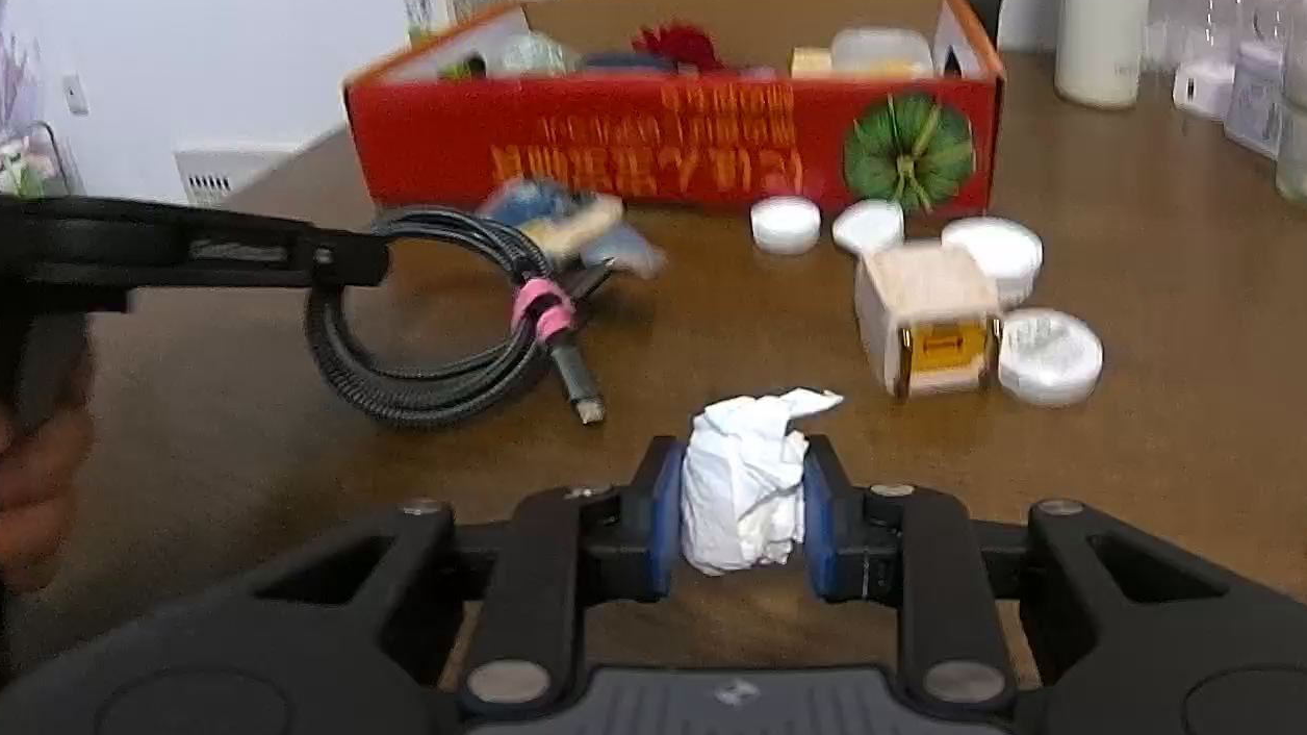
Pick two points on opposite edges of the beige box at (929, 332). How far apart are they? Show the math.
Real size ≈ 5.1 cm
Edge pixels: (919, 242), (937, 392)
Size in the image = √((937 − 919)² + (392 − 242)²) = 151 px
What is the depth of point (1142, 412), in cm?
22.6
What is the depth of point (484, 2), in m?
0.577
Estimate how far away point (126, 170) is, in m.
1.123
